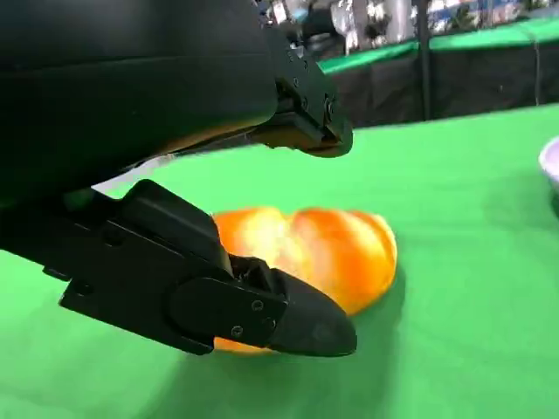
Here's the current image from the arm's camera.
Estimate the real-world distance between the bread at (323, 248) and the spot at (502, 298). A rough figure will do. -> Close to 7 cm.
Estimate the real-world distance between the spot at (521, 319) and the spot at (527, 247). A rough figure will do. -> Close to 5 cm.
Estimate the real-world distance between the spot at (334, 268) and the spot at (498, 265). A rough figure will do. -> Close to 8 cm.
Estimate the real-world distance between the spot at (506, 346) and the spot at (2, 308). A rough figure will do. -> Close to 30 cm.
Need to know if the spot at (502, 298) is further from the camera than the spot at (527, 247). Yes or no? -> no
